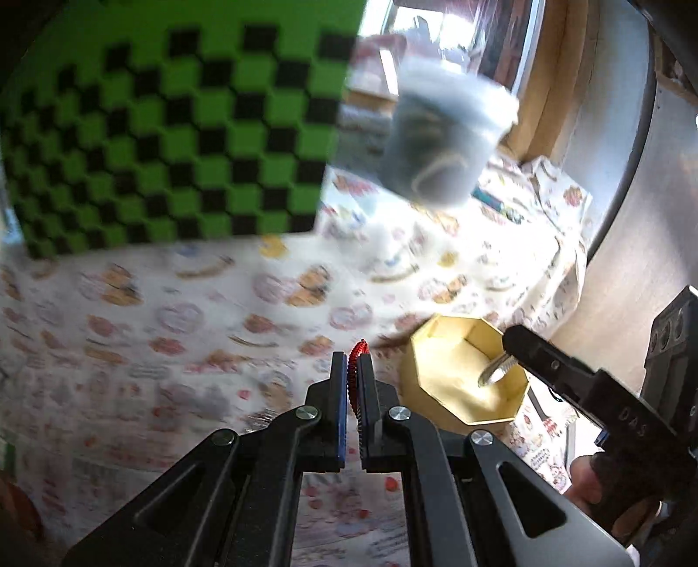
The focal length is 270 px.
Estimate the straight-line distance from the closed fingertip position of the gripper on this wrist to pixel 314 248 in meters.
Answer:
0.068

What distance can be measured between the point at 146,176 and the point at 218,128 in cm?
3.5

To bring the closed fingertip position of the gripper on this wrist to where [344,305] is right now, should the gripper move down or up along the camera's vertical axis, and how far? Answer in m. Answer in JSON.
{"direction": "up", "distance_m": 0.024}

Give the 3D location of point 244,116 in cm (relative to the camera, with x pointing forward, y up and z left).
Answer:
(7.5, 6.2, 3.6)

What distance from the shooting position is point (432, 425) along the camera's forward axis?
2.82 inches

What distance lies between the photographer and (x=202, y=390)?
18.7cm

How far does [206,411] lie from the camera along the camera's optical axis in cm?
17.5

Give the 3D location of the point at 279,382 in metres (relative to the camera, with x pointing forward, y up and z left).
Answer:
(0.211, -0.077, 0.057)

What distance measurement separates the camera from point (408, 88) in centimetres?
13.6

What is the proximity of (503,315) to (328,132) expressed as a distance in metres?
0.309

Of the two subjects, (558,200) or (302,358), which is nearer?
(302,358)

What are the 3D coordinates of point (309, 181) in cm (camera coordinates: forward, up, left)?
(10.4, 4.5, 1.6)

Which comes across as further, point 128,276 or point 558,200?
point 558,200

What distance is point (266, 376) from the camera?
0.695ft

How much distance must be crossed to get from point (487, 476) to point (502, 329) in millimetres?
344

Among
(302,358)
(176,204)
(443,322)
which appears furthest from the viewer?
(443,322)

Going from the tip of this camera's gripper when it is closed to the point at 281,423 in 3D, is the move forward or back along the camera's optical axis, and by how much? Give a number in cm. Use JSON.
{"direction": "back", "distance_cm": 5.7}

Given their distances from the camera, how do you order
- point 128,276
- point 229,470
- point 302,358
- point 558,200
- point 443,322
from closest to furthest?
point 229,470 < point 128,276 < point 302,358 < point 443,322 < point 558,200

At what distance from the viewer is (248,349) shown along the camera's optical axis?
212mm

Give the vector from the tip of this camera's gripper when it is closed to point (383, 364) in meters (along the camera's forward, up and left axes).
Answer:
(0.117, -0.035, -0.035)

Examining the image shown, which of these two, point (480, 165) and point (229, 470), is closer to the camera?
point (229, 470)

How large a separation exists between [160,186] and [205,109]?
0.117ft

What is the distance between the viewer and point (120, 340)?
0.155 m

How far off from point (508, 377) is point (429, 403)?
0.368ft

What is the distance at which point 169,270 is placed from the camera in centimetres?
13.4

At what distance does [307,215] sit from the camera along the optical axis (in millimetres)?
116

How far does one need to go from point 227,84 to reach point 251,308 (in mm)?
142
